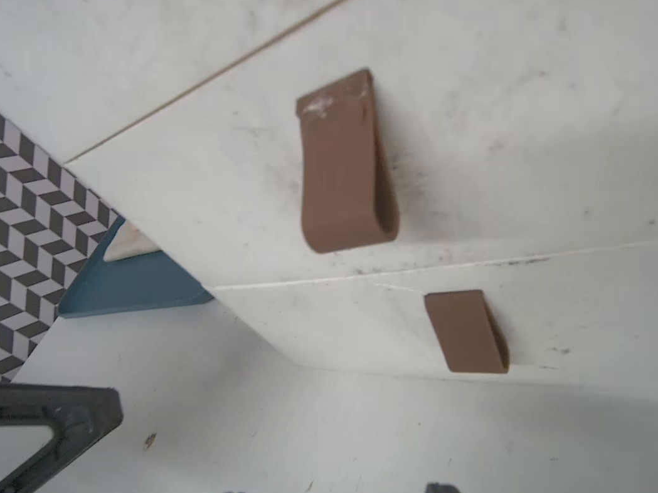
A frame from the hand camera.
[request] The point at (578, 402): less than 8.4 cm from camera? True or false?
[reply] false
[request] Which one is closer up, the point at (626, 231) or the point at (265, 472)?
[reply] the point at (626, 231)
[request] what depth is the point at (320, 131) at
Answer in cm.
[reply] around 9.4 cm
